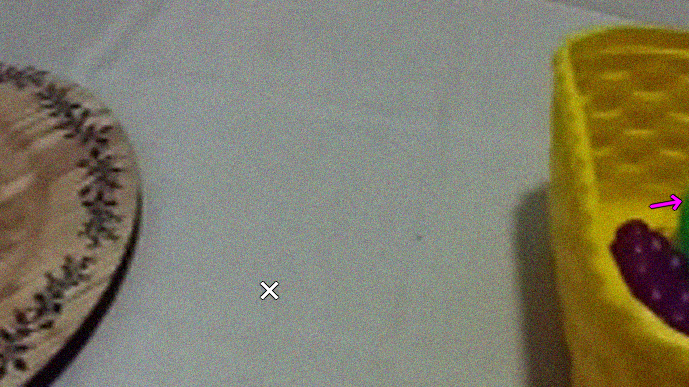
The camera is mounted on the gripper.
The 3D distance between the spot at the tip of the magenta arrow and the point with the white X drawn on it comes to 225mm.
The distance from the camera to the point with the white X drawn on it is 370mm.
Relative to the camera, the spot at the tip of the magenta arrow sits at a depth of 421mm.
